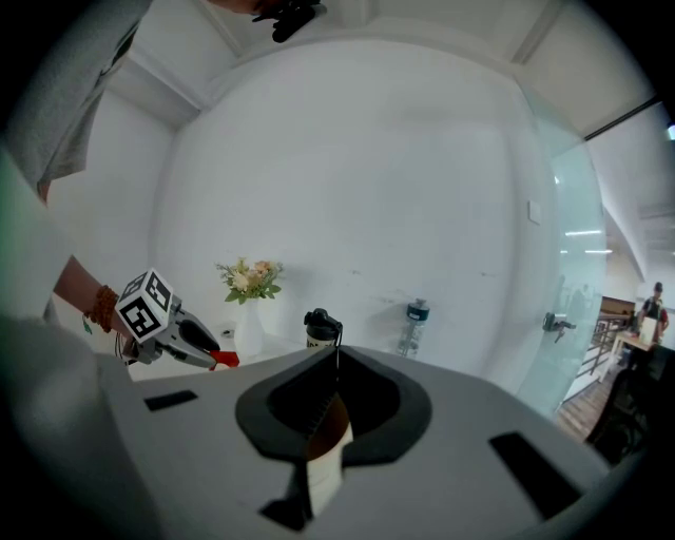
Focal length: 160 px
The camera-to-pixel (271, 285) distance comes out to 48 cm.
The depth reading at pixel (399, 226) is 50 cm.
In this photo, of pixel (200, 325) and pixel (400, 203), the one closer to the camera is pixel (200, 325).
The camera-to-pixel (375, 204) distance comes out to 51 cm.
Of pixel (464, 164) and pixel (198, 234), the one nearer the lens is pixel (464, 164).
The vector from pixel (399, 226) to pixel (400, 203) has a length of 8 cm.
